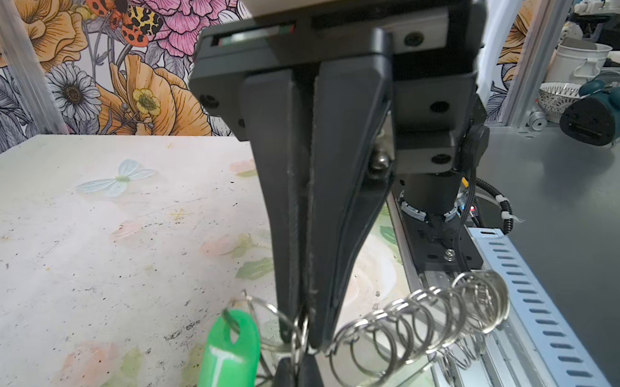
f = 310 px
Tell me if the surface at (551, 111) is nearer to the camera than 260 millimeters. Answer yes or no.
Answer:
no
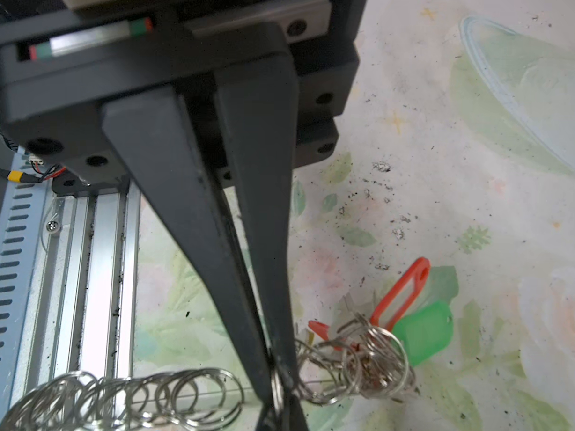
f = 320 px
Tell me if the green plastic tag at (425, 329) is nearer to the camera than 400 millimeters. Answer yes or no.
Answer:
yes
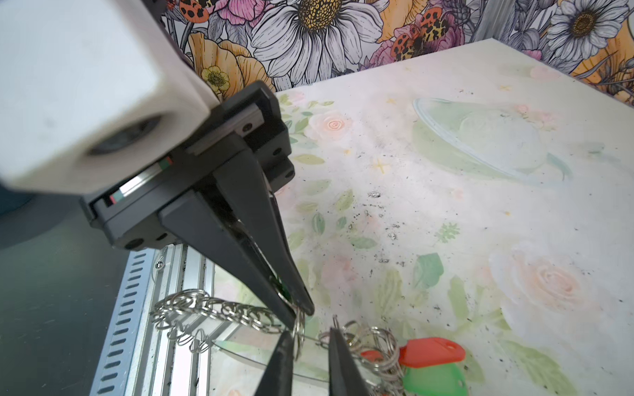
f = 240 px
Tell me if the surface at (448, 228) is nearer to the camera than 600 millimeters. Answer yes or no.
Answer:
yes
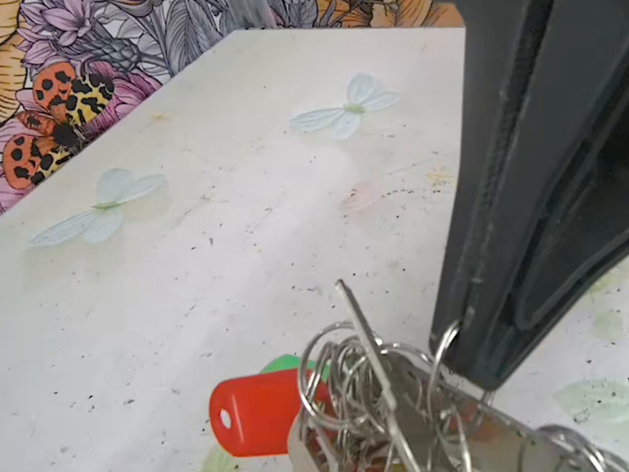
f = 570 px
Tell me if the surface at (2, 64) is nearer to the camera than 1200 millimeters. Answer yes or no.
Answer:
yes
